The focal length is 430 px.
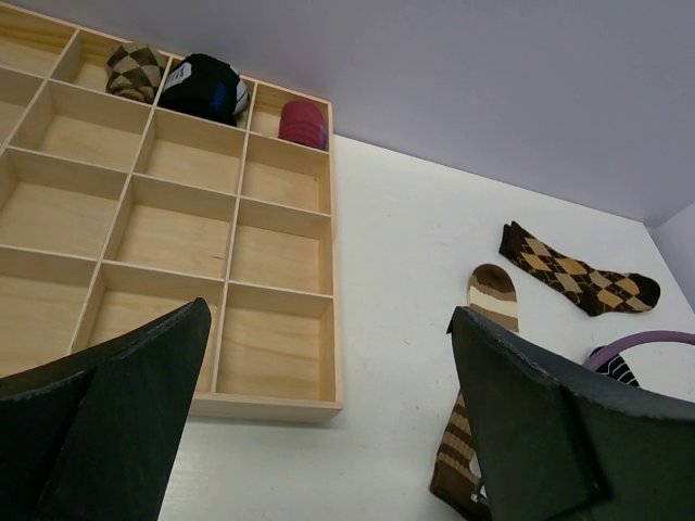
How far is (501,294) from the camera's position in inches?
23.31

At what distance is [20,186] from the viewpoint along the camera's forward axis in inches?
16.74

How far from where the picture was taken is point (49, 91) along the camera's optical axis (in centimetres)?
46.3

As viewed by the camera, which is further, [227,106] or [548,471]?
[227,106]

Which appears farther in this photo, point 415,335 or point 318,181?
point 318,181

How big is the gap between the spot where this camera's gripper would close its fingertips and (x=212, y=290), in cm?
29.3

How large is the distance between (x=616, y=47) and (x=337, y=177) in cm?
41.5

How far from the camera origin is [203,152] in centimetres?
53.8

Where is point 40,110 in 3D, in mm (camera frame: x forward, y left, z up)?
(452, 329, 165)

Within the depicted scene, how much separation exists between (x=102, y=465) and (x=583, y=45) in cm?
68.7

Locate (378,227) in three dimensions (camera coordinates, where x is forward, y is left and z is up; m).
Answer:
(0.585, -0.045, 0.049)

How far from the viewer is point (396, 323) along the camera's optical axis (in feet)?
1.67

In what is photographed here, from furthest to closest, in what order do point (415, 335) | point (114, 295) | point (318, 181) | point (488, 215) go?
point (488, 215), point (318, 181), point (415, 335), point (114, 295)

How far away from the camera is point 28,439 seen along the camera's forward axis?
0.07 meters

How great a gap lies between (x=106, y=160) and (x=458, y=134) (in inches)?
19.78

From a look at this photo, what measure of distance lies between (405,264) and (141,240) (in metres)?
0.32

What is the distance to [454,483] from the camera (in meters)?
0.42

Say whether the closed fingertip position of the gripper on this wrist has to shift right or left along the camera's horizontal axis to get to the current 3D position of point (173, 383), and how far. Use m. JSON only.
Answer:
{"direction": "left", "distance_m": 0.043}

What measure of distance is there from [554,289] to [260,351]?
1.532 ft

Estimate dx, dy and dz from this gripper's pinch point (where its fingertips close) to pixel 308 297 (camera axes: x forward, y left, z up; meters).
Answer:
(0.288, 0.032, -0.018)

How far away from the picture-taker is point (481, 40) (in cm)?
55.4

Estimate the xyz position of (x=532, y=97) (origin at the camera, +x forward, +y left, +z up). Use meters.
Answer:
(0.625, -0.277, 0.246)

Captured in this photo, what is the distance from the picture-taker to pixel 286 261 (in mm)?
494

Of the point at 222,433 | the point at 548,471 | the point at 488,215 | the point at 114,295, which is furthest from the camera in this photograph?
the point at 488,215

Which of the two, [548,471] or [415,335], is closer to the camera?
[548,471]

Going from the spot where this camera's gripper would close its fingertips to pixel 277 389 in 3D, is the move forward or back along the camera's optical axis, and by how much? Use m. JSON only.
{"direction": "forward", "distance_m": 0.262}

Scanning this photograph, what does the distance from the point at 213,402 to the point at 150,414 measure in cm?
26.0
